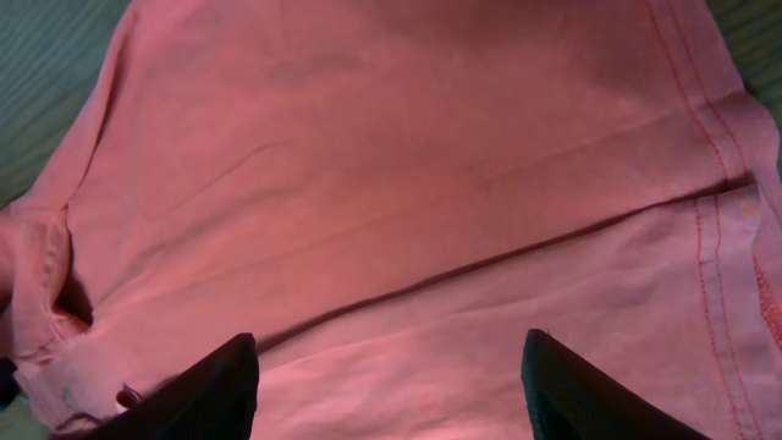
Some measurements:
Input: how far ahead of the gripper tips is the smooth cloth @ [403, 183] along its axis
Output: 128 mm.
